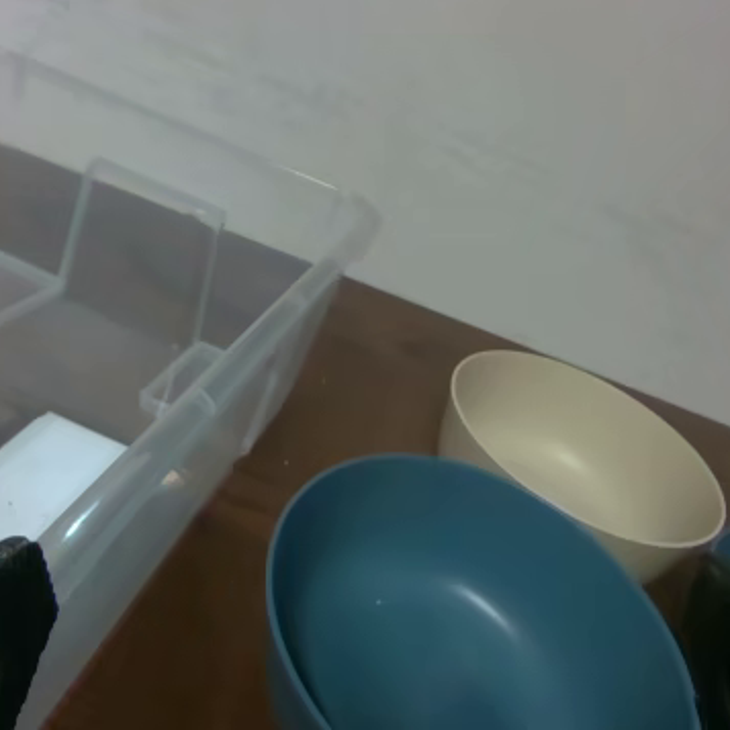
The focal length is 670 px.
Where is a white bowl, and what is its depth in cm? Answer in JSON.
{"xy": [542, 424], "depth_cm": 46.0}
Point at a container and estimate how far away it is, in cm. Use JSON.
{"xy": [25, 277], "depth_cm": 42.6}
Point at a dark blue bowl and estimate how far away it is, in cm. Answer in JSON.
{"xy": [461, 620], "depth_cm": 31.3}
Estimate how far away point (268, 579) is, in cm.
22.1
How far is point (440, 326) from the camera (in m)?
0.588
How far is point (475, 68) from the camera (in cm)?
51.0
